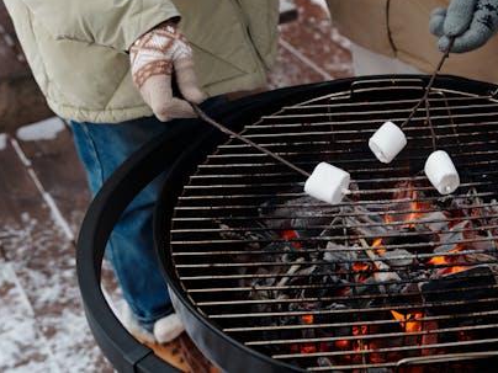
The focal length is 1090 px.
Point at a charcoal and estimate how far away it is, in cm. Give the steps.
Pixel: (460, 291)
Edge pixels: (424, 299), (496, 283)
Span in the image = √((496 - 424)² + (299 - 283)²) = 74 px
Actual span ≈ 7.3 cm
Distance from the camera = focal length × actual span / span in the image = 1090 × 7.3 / 74 = 107.5 cm
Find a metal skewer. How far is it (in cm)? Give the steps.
Pixel: (245, 140)
Edge pixels: (189, 102), (310, 176)
Span in the image = √((310 - 189)² + (176 - 102)²) = 142 px
Actual span ≈ 14.5 cm
Distance from the camera = focal length × actual span / span in the image = 1090 × 14.5 / 142 = 111.3 cm
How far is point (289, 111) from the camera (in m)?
1.285
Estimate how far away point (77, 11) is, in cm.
110.8
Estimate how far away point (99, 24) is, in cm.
110.6
